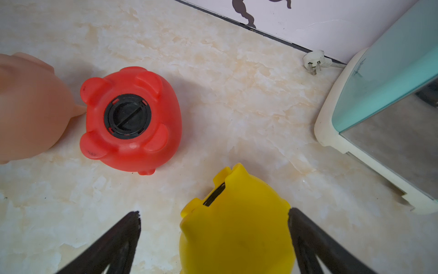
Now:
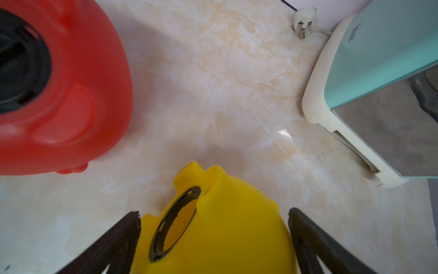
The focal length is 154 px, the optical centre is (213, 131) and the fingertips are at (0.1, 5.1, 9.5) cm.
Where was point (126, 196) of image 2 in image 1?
[174, 195]
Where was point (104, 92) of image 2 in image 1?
[170, 127]
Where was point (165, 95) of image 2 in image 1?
[200, 126]
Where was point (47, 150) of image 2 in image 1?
[145, 155]
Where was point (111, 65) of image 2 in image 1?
[173, 113]
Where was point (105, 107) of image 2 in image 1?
[171, 134]
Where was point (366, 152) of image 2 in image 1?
[384, 172]
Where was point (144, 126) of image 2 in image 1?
[187, 148]
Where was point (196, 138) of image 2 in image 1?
[222, 157]
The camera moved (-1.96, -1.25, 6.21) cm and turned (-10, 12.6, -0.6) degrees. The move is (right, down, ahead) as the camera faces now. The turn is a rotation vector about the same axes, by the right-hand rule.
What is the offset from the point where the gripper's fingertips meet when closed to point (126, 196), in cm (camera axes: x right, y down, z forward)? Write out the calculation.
Match in image 1: (174, 195)
Lens distortion: small, but non-square pixels can throw off triangulation
Depth ≈ 14.7 cm
Right of the camera ≈ -8.3 cm
Down from the camera ≈ 5.8 cm
Offset = (right, down, depth) - fingertips = (-8.3, 5.8, 14.7) - (0.1, 5.1, 9.5) = (-8.4, 0.7, 5.2) cm
Is that point where the fingertips would close? no
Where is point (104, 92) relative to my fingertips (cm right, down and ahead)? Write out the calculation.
Match in image 1: (170, 127)
Lens distortion: small
Without the rotation = (170, 127) rotated by (10, -12.6, 0.6) degrees = (129, 97)
Parallax in x = 129 - 104 = 25 px
Pixels from centre = 129 - 213 = -84 px
Depth = (focal length × move right - pixels from centre × move ahead) / parallax = (154 × (-1.96) - (-84) × 6.21) / 25 = (-301.84 - (-521.64)) / 25 = 219.8 / 25 = 8.8 cm
Right of the camera = (x - centre x) × depth / focal length = (104 - 213) × 8.8 / 154 = -6.2 cm
Down from the camera = (y - centre y) × depth / focal length = (92 - 131) × 8.8 / 154 = -2.2 cm
Offset = (right, down, depth) - fingertips = (-6.2, -2.2, 8.8) - (0.1, 5.1, 9.5) = (-6.3, -7.3, -0.7) cm
Is that point where the fingertips would close? no
